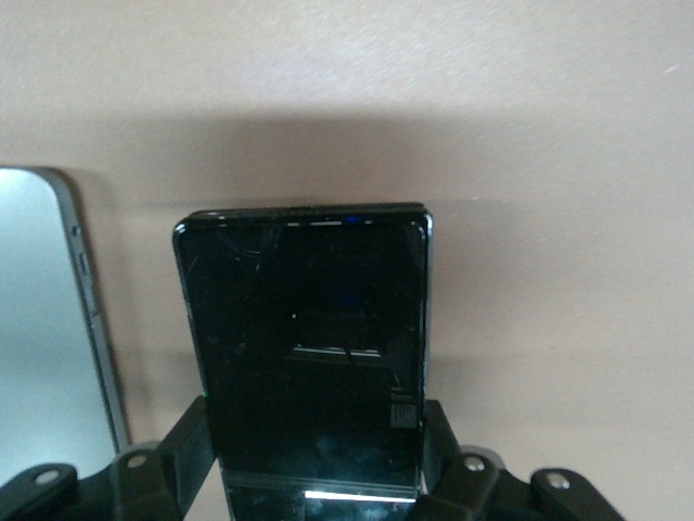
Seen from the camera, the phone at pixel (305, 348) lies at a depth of five inches.
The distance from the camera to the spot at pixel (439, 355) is six inches.
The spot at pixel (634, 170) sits five inches from the camera.
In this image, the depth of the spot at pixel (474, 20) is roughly five inches.
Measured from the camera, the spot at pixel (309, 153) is five inches away.
